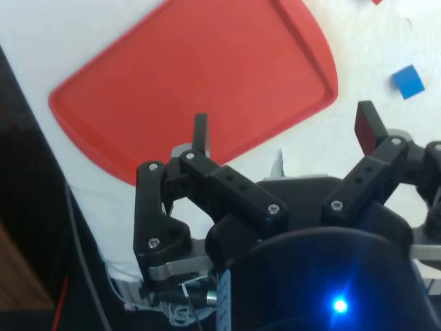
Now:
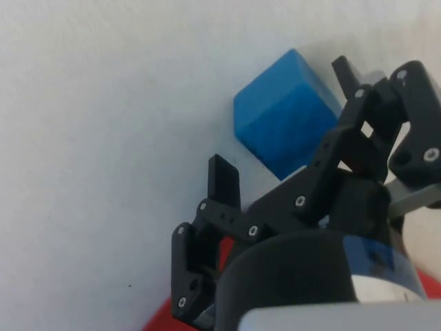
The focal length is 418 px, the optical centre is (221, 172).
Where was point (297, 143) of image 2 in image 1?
out of view
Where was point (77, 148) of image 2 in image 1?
out of view
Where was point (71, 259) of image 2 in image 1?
out of view
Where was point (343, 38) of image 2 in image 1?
out of view
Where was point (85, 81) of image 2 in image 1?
out of view
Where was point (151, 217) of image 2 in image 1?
out of view
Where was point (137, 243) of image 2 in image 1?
out of view
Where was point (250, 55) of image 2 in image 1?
out of view
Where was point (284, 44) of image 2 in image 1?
out of view
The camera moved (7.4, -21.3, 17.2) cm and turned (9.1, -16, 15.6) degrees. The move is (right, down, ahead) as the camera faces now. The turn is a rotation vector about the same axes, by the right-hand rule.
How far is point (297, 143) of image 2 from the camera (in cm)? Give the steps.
In image 1: out of view, so can't triangulate
Depth by eye ≈ 24.0 cm
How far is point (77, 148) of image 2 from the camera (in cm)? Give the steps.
In image 1: out of view, so can't triangulate
Depth by eye ≈ 30.3 cm
